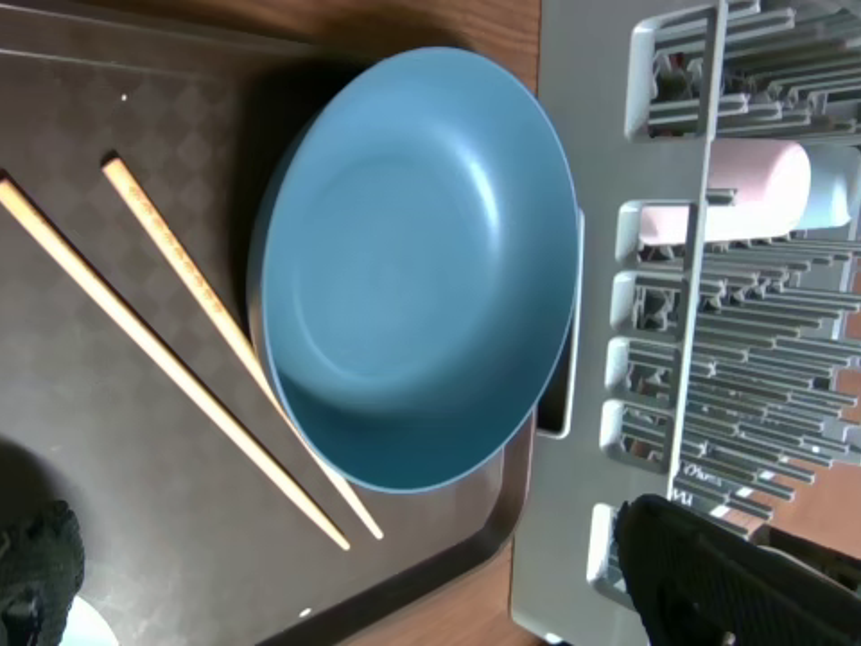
Which way, and how far, should the hand shift sideways to be centered on the chopstick at (x=31, y=221) in inches? Number only. Count left as positive.
+4.3
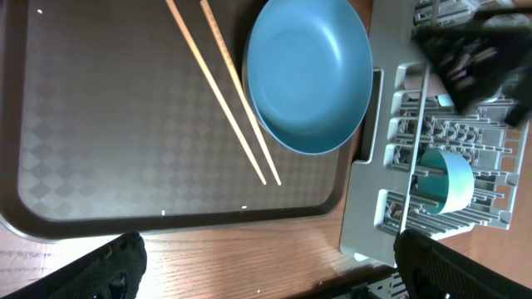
Which way, and how far, should the hand shift sideways to be centered on the brown tray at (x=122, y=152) in inches? Number only. Positive means left.
+5.6
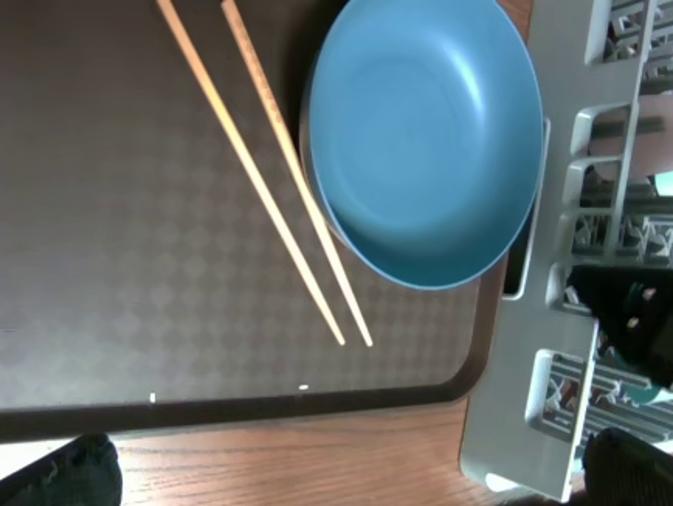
Which way, and how far, should the hand shift sideways to be centered on the chopstick at (x=259, y=180) in inches? Number only. Use signs: + is left.
+2.2
